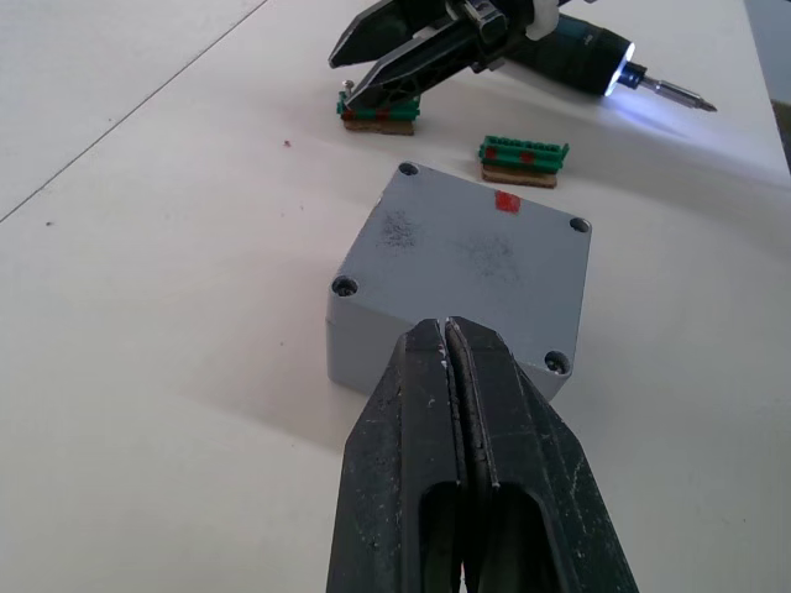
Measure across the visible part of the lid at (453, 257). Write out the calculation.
True size ≈ 6.9 cm
Edge pixels: (367, 219), (580, 314)
Size in pixels = √((580 − 367)² + (314 − 219)²) = 233 px
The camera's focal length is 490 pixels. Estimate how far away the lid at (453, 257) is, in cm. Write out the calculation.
Depth = focal length × true size ÷ size in pixels = 490 × 6.9 ÷ 233 = 14.5 cm
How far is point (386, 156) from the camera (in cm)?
24.1
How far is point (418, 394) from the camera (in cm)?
6.7
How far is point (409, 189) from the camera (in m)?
0.16
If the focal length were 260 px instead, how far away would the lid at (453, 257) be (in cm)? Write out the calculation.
Depth = focal length × true size ÷ size in pixels = 260 × 6.9 ÷ 233 = 7.7 cm
